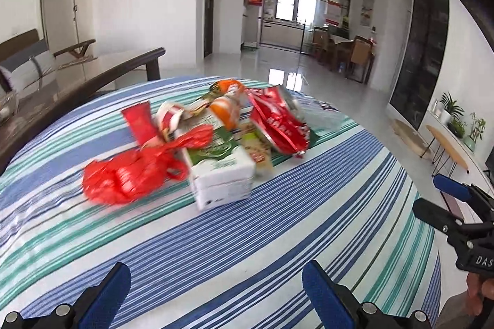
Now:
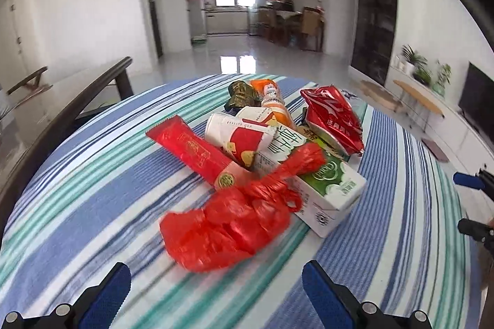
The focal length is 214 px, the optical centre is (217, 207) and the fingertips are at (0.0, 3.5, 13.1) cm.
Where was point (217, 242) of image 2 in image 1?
[108, 183]
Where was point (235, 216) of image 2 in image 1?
[122, 167]
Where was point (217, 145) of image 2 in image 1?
[157, 125]
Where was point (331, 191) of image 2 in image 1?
[202, 164]
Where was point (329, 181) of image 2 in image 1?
[209, 157]
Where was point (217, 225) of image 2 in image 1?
[110, 171]
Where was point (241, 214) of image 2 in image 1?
[126, 167]
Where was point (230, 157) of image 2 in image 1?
[159, 133]
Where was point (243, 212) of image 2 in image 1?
[129, 166]
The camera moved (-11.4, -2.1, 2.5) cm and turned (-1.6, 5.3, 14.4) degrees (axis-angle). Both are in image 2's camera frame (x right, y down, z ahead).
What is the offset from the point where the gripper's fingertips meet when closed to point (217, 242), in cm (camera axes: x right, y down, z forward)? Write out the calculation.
Match in image 1: (108, 183)
Lens distortion: too large to triangulate
Estimated depth ≈ 13.6 cm
Right of the camera = (x - centre x) × depth / focal length = (217 - 217) × 13.6 / 214 = 0.0 cm
Down from the camera = (y - centre y) × depth / focal length = (242 - 207) × 13.6 / 214 = 2.2 cm
Offset = (right, down, depth) - fingertips = (0.0, 2.2, 13.6) - (0.0, 3.5, 13.1) = (0.0, -1.3, 0.5) cm
Between the fingers? maybe
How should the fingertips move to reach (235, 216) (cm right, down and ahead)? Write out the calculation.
Match in image 1: (122, 167)
Lens distortion: small
Corrected for the turn = (122, 167) rotated by (1.6, -5.3, -14.4) degrees = (89, 188)
Shift in x = 89 - 235 = -146 px
Pixels from centre = 89 - 217 = -128 px
Depth = (focal length × move right - pixels from centre × move ahead) / shift = (214 × (-11.4) - (-128) × 2.5) / (-146) = (-2439.6 - (-320)) / (-146) = -2119.6 / (-146) = 14.5 cm
Right of the camera = (x - centre x) × depth / focal length = (235 - 217) × 14.5 / 214 = 1.2 cm
Down from the camera = (y - centre y) × depth / focal length = (216 - 207) × 14.5 / 214 = 0.6 cm
Offset = (right, down, depth) - fingertips = (1.2, 0.6, 14.5) - (0.0, 3.5, 13.1) = (1.2, -2.9, 1.4) cm
Between the fingers? no
